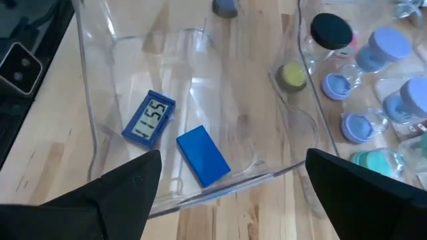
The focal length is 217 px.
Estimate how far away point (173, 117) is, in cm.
26.6
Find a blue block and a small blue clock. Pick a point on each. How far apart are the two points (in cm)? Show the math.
Blue block: at (203, 155), depth ≈ 23.5 cm
Small blue clock: at (148, 118), depth ≈ 24.2 cm
Difference in the image plane ≈ 7.4 cm
Depth difference = 24.2 - 23.5 = 0.7 cm
Straight-line distance = sqrt(difference in the image plane^2 + depth difference^2) = sqrt(7.4^2 + 0.7^2) = 7.4 cm
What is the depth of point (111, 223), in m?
0.064
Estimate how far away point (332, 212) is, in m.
0.087
